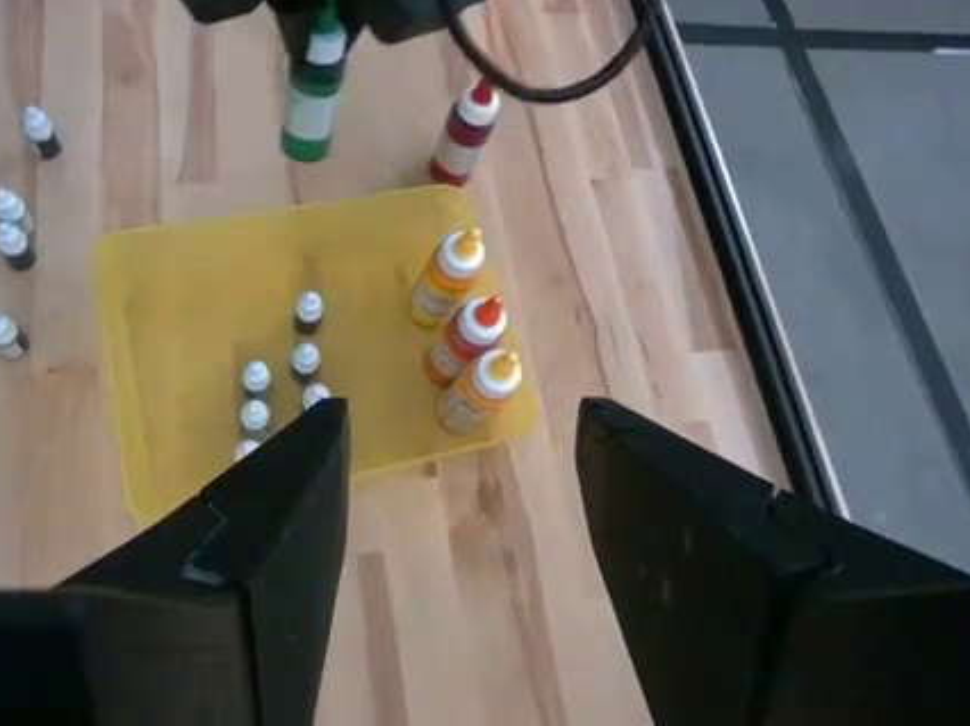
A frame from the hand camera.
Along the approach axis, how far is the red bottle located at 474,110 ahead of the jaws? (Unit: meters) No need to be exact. 0.45
